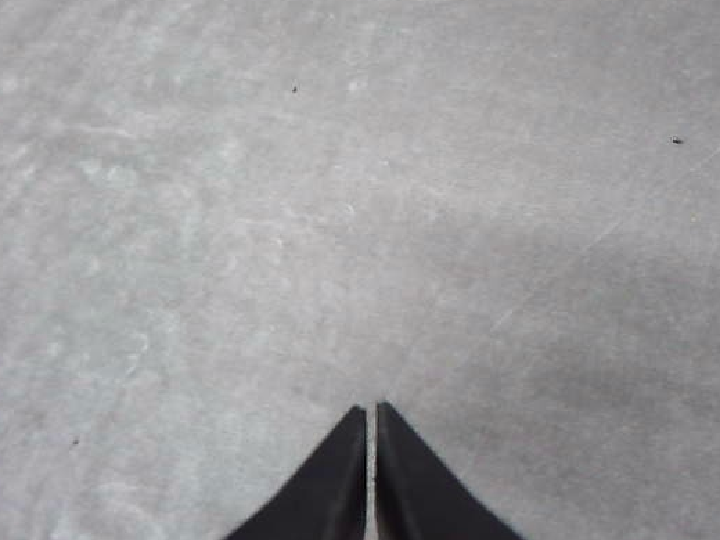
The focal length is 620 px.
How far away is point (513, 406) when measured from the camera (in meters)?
0.286

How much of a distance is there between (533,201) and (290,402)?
164mm

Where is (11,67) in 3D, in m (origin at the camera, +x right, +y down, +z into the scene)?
(-0.251, -0.146, 0.459)

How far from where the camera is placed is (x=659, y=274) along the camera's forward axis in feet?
0.991

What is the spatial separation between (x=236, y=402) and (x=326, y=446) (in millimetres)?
219

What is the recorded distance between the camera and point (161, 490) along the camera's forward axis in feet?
0.978

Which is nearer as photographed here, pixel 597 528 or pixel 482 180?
pixel 597 528

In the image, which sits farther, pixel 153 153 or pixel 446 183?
pixel 153 153

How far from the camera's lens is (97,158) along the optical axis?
1.322 ft

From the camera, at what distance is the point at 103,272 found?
36.1 centimetres

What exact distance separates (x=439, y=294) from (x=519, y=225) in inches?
2.24

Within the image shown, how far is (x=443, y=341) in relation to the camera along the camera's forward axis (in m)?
0.306

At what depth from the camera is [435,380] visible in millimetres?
298

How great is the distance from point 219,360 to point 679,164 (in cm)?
26.0

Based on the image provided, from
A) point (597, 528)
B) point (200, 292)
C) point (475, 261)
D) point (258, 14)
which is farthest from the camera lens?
point (258, 14)

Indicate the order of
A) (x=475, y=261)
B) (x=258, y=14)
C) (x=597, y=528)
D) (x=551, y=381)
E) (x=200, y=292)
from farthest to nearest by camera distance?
(x=258, y=14) → (x=200, y=292) → (x=475, y=261) → (x=551, y=381) → (x=597, y=528)

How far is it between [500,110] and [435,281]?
0.115 m

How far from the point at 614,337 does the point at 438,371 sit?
3.29 inches

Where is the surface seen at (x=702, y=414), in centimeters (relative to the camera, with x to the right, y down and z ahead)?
(14.9, 6.3, 27.0)

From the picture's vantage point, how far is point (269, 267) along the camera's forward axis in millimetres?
343

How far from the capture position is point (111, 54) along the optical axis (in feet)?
1.462

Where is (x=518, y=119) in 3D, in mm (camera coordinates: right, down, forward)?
(91, -86, 358)

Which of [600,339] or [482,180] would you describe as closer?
[600,339]
